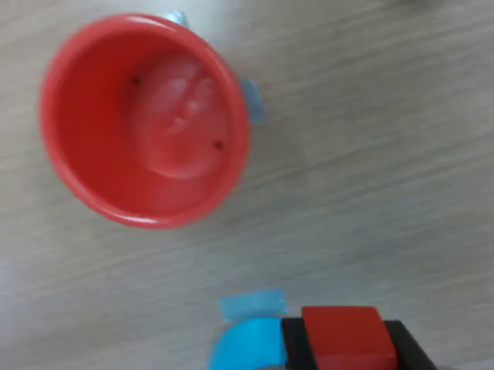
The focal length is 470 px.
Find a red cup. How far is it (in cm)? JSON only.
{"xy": [144, 121], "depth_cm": 28.2}
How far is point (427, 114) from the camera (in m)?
0.27
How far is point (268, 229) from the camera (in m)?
0.30
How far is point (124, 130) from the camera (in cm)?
28.0
